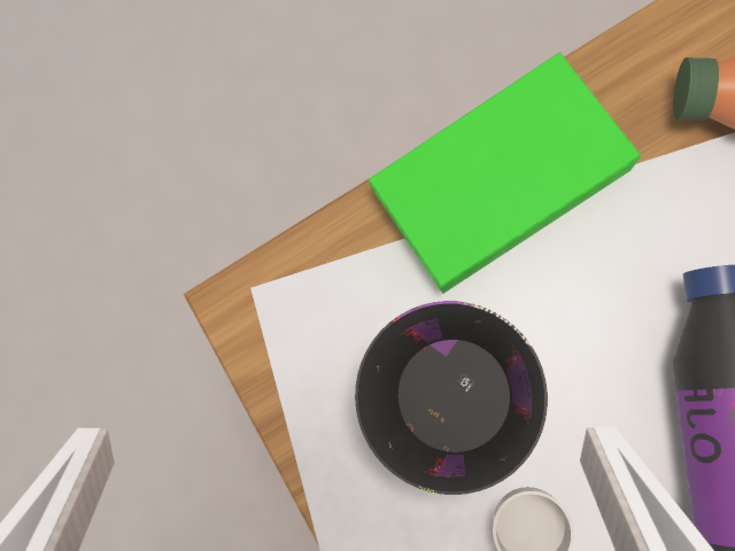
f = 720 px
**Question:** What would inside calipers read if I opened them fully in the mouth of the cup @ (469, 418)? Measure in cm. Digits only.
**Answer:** 7.8

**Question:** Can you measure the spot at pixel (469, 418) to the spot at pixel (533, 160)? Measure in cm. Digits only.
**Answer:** 13.5

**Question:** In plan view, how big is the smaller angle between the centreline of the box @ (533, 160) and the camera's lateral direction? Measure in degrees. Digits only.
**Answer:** 33

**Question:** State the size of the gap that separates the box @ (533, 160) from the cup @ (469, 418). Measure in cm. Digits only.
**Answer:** 2.1

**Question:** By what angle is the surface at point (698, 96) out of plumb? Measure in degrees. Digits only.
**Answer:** 52

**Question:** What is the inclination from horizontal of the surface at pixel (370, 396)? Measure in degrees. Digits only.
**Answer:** 81

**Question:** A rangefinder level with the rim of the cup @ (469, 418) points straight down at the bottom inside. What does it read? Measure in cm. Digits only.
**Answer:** 6.5

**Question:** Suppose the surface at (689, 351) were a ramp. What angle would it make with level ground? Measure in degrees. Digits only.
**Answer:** 65

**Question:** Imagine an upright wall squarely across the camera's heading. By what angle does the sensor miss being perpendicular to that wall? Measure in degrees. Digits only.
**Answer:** 12

